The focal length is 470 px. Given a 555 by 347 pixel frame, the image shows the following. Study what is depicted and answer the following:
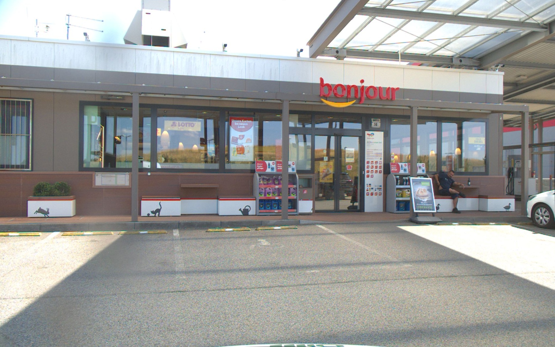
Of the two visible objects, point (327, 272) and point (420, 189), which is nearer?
point (327, 272)

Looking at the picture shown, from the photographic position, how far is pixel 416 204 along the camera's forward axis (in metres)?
12.4

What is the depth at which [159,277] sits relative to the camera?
6.41 metres

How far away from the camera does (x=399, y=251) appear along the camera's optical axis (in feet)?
27.6

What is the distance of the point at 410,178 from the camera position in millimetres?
12579

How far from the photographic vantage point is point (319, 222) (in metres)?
11.9

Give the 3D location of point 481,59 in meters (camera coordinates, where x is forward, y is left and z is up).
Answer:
(15.30, -6.53, 3.48)

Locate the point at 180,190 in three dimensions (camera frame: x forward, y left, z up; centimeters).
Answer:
(1276, 276, -53)

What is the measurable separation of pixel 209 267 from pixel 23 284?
2.44 m

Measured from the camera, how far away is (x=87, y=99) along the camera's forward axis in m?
12.2

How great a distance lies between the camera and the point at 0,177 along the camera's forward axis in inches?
459

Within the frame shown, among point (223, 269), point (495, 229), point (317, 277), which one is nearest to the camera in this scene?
point (317, 277)

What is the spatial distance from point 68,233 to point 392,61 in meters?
10.5

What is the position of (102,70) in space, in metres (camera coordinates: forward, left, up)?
(12.31, 4.75, 2.50)

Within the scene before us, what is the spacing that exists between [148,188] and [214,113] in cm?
391

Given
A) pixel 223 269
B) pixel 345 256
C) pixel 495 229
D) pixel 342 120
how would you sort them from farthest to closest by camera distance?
1. pixel 342 120
2. pixel 495 229
3. pixel 345 256
4. pixel 223 269

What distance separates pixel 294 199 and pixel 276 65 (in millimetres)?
3715

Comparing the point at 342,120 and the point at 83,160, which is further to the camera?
the point at 342,120

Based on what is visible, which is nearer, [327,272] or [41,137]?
[327,272]

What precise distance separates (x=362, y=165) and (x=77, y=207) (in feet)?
26.5

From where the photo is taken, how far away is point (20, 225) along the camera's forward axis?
10.2 m

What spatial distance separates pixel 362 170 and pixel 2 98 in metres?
9.92

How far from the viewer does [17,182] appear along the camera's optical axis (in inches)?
462
